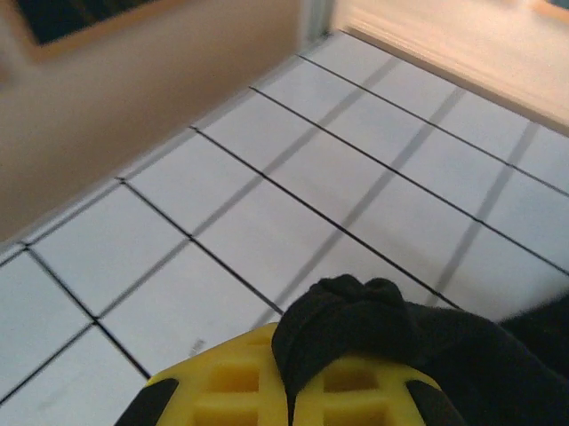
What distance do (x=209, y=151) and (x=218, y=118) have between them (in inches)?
2.09

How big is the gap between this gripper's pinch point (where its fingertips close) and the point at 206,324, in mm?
200

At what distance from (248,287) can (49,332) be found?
155mm

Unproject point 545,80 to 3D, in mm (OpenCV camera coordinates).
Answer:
(320, -165, 424)

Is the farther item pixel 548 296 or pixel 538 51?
pixel 538 51

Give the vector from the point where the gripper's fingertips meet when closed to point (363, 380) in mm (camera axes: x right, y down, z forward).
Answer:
(15, -1, -23)

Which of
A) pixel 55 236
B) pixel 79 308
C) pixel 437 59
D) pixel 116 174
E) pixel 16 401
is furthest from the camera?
pixel 437 59

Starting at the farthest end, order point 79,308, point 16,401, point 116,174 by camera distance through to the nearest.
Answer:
1. point 116,174
2. point 79,308
3. point 16,401

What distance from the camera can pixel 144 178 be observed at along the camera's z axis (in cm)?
35.5

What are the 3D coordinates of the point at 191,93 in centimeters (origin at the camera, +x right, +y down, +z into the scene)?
(-11.0, -14.7, 42.3)

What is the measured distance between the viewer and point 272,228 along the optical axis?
33.1cm

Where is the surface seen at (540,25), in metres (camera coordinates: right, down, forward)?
(0.295, -0.217, 0.399)

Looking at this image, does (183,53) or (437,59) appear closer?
(183,53)

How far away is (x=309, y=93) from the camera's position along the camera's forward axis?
447 millimetres

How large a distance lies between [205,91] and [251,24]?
11.0 centimetres

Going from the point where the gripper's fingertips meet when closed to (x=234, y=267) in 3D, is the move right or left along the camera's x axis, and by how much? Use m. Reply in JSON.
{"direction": "left", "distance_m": 0.044}

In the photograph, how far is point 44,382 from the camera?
9.71 inches

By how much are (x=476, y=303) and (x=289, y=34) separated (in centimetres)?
44.4

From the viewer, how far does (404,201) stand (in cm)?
35.8

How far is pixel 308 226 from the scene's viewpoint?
33.4cm

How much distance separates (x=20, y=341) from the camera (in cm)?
26.1

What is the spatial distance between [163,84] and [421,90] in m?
0.327

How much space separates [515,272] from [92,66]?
0.434m

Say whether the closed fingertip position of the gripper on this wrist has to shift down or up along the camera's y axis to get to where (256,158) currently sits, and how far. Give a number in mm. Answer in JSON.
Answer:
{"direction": "up", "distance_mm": 95}

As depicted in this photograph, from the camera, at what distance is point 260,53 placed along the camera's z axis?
1.607ft

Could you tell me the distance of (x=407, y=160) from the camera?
0.391 metres

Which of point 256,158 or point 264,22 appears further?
point 264,22
